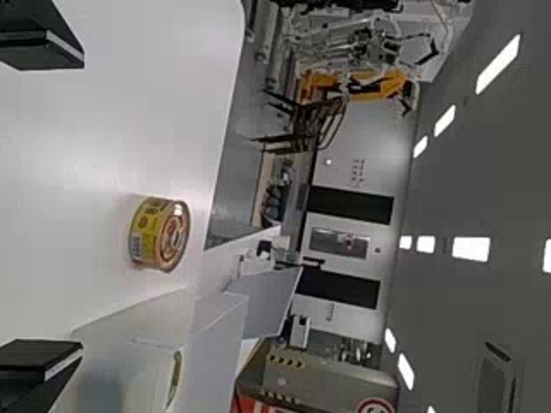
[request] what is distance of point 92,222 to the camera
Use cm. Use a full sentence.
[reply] The distance between the lens and point 92,222 is 29.8 centimetres.
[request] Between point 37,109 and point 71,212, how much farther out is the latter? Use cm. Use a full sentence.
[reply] Point 71,212 sits deeper in the scene than point 37,109, by 4.6 centimetres.
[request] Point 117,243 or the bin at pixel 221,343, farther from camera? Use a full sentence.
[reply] Comparing point 117,243 with the bin at pixel 221,343, the object at greater depth is the bin at pixel 221,343.
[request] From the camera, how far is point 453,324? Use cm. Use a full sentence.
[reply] Looking through the camera, point 453,324 is about 484.3 centimetres away.
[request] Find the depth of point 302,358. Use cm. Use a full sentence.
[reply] Measured from the camera, point 302,358 is 752.2 centimetres away.
